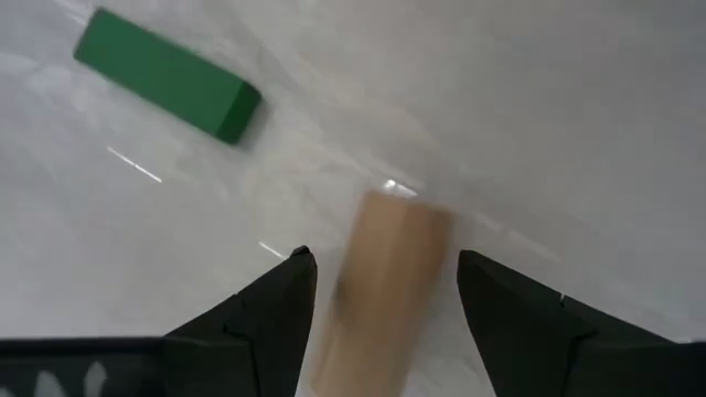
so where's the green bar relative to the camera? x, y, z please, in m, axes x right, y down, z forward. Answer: (-0.075, -0.051, 0.142)
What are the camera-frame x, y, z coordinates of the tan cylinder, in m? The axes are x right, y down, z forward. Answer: (0.008, 0.029, 0.119)
